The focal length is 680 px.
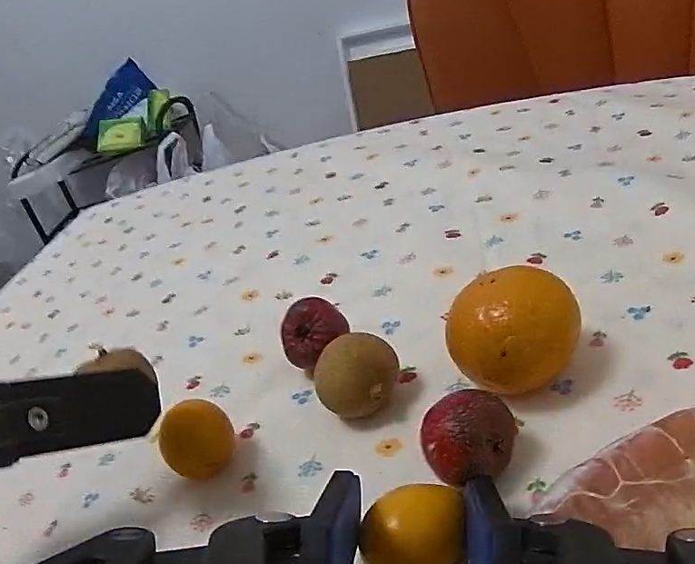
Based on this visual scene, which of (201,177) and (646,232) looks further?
(201,177)

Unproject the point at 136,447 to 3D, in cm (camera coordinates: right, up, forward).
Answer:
(-8.0, -6.0, 23.9)

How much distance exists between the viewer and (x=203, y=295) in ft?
1.058

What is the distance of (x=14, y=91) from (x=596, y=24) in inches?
77.70

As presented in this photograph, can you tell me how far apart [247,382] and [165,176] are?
152.5 centimetres

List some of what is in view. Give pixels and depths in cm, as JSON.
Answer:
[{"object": "small orange fruit", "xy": [196, 439], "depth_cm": 20.6}, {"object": "brown round fruit", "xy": [358, 375], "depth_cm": 20.6}, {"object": "small yellow-orange fruit", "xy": [412, 534], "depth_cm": 12.5}, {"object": "peeled pomelo segment", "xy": [690, 473], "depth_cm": 13.5}]

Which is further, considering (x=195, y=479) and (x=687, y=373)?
(x=195, y=479)

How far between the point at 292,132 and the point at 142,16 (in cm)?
58.6

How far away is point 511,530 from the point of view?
0.321 ft

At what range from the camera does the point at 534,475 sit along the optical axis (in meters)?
0.172

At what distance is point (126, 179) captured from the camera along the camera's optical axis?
1.913m

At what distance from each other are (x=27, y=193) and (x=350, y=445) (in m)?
2.108

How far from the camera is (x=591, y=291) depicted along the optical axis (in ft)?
0.754

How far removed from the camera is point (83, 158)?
1.943 metres

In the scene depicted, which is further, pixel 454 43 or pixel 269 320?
pixel 454 43

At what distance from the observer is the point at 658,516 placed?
13.2 centimetres

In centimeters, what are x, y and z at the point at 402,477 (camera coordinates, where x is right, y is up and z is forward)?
(1.5, -5.6, 18.8)

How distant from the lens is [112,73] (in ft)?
6.491
